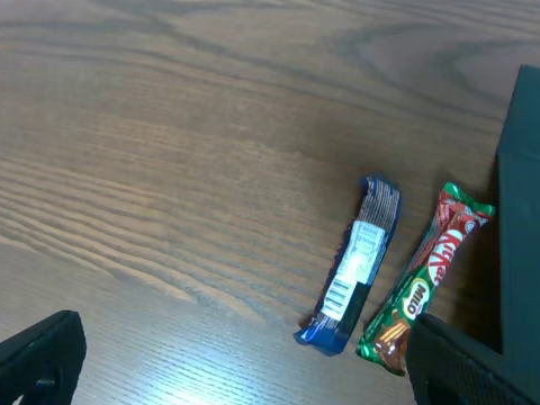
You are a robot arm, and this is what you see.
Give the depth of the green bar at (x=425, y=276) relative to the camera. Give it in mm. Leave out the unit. 257
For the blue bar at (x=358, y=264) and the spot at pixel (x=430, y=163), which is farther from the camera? spot at pixel (x=430, y=163)
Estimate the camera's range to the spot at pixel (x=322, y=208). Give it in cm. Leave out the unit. 30.3
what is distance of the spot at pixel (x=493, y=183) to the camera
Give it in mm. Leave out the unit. 298
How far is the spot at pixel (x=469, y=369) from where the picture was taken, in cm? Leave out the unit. 7.3
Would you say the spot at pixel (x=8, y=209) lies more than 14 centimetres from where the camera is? yes
